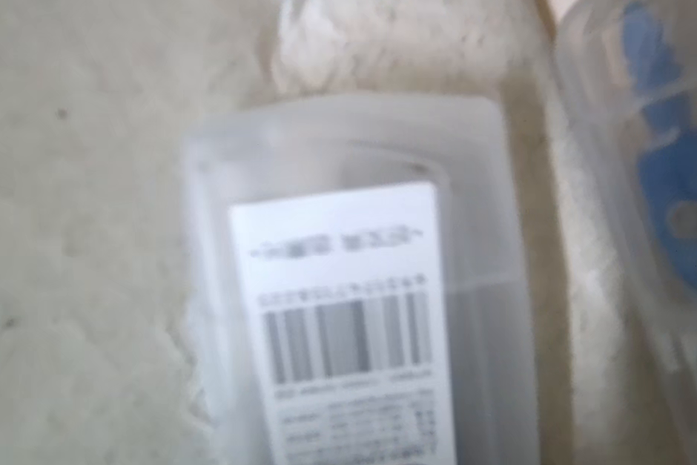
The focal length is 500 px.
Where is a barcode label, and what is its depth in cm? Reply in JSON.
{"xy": [325, 340], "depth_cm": 7.2}
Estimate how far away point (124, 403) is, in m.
0.09
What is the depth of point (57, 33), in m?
0.08
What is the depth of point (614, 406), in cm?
9.8
